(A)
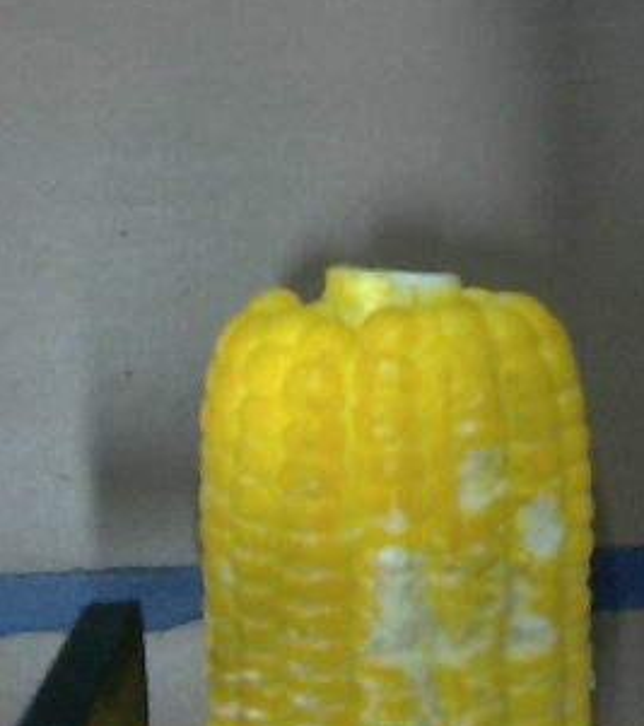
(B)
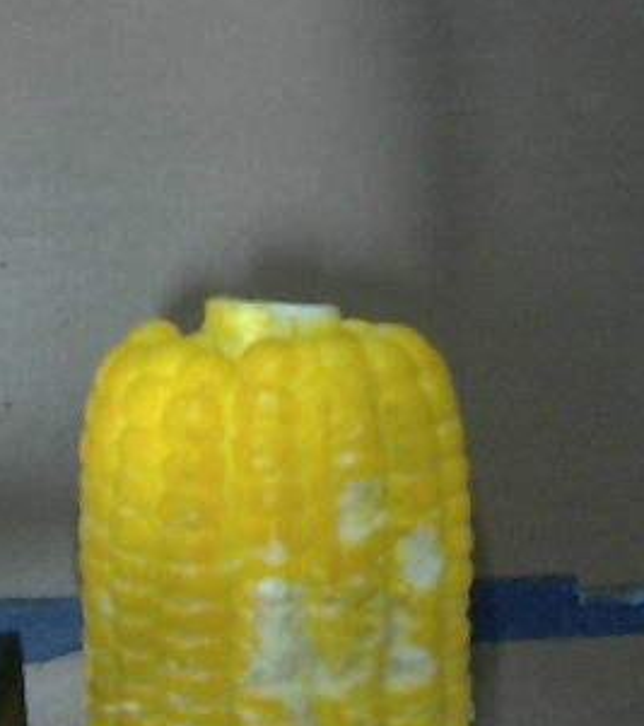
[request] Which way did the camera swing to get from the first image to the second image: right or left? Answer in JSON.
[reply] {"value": "right"}
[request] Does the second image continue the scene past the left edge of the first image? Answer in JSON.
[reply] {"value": "no"}
